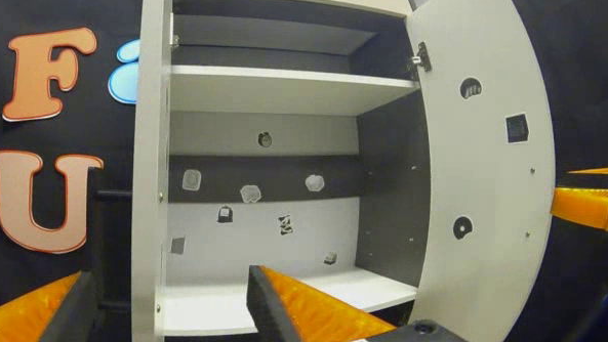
need distance point (390, 44) to point (113, 184)
Use cm. Round it.

78 cm

Tell me: point (329, 221) or point (290, 91), which is nearer the camera?

point (290, 91)

Work out which of point (378, 208) and point (280, 13) is closer to the camera.

point (280, 13)

Looking at this photo, what's the depth of point (113, 184) in cm? Round it.

72 cm

Tell me the distance from the viewpoint to point (308, 188). Use cm. Round it.

82 cm

